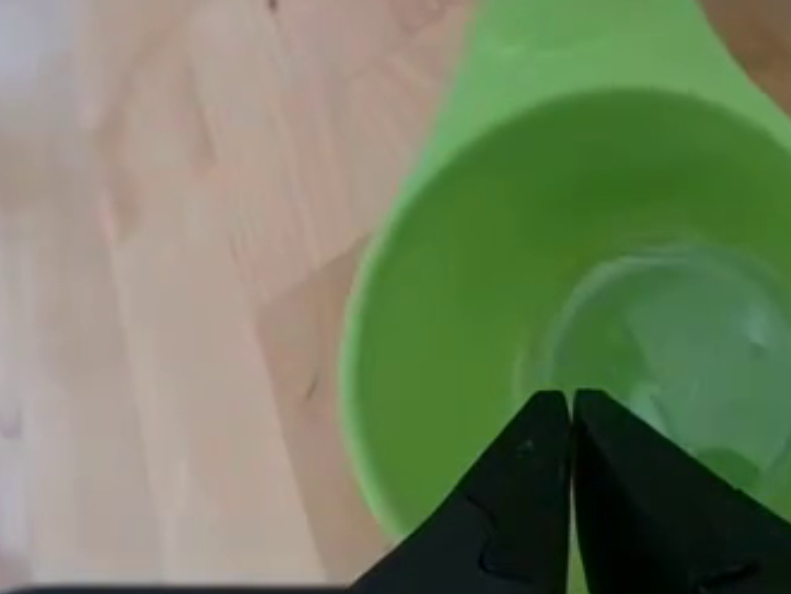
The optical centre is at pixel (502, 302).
**Question:** Report the 3D vector pointing from the gripper's fingertips to the green cup. Axes: x right, y up, z backward. Units: m.
**Answer:** [0.014, 0.029, -0.035]

